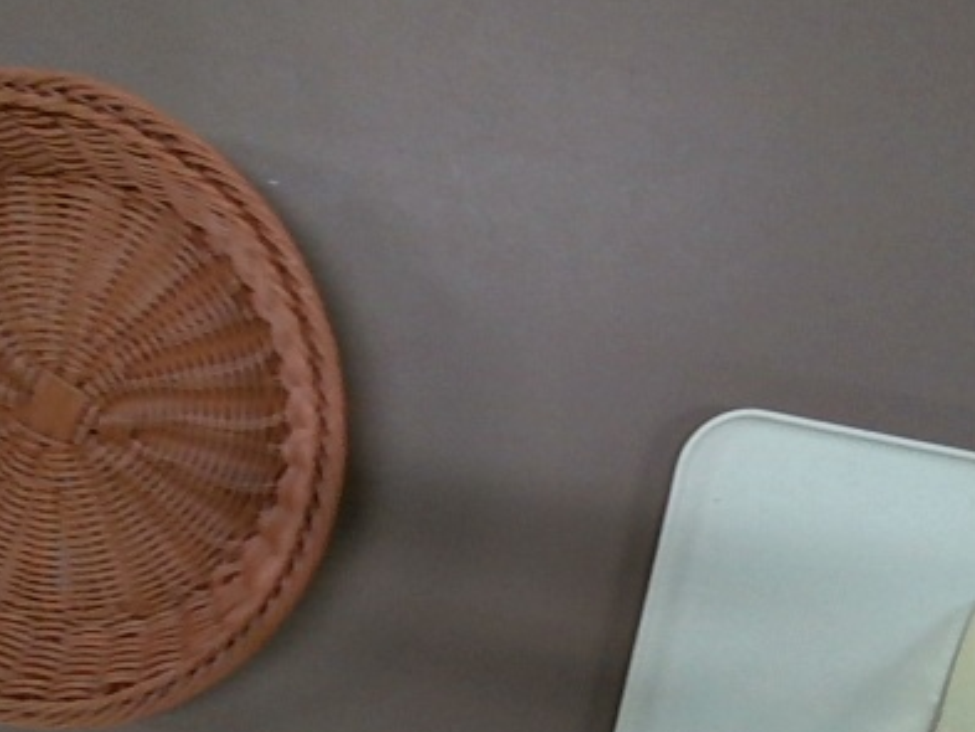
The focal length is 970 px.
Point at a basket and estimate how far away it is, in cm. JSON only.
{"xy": [28, 393], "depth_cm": 46.2}
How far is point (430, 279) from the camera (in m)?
0.457
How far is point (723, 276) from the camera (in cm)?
45.0
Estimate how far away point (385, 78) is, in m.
0.441
